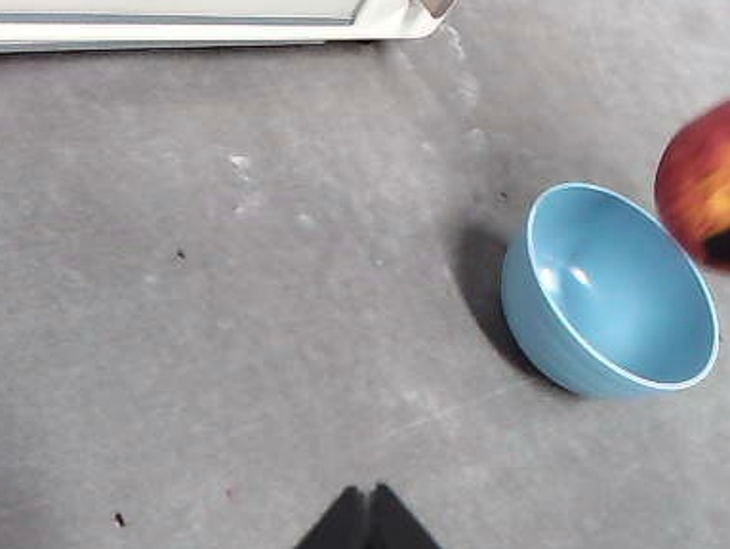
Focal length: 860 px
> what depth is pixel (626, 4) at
The z-distance from the camera to pixel (626, 4) is 73.4 centimetres.
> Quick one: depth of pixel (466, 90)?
The distance between the lens and pixel (466, 90) is 56.0 centimetres.
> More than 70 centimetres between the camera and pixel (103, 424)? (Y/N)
N
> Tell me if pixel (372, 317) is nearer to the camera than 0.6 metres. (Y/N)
Y
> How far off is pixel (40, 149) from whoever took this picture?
Relative to the camera, pixel (40, 149) sits at a depth of 37.9 centimetres.
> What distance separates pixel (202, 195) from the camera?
Pixel (202, 195) sits 41.0 centimetres from the camera.
